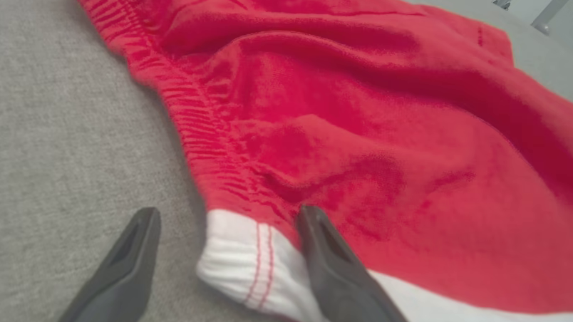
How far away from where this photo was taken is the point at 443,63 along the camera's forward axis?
125 millimetres

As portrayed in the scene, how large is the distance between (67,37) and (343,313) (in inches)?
5.59

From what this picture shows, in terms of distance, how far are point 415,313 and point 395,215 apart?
0.090 feet

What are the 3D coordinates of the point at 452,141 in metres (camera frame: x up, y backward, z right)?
(0.006, -0.123, 0.053)

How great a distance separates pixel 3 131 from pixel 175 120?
0.05 metres

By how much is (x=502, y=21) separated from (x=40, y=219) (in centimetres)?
47.7

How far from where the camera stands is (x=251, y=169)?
0.10 meters

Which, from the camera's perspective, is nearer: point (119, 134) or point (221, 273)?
point (221, 273)

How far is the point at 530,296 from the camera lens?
10.9cm

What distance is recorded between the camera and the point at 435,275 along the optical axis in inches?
4.05

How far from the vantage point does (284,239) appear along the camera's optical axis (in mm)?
90

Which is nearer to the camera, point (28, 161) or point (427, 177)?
point (28, 161)

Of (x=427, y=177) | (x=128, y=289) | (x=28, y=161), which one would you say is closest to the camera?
(x=128, y=289)

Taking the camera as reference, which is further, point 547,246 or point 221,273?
point 547,246

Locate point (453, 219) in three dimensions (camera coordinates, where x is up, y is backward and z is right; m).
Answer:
(-0.017, -0.112, 0.049)

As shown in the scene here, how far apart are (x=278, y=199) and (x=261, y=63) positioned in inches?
1.95

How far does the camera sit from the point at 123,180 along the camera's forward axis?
98 millimetres

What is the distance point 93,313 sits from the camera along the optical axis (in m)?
0.06

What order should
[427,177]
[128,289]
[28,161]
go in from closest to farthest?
[128,289] → [28,161] → [427,177]

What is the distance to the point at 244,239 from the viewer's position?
3.31 inches

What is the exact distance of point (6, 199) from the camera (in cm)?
8.2

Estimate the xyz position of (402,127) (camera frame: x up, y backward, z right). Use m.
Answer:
(0.011, -0.122, 0.037)

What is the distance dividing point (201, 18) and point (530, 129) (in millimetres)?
121
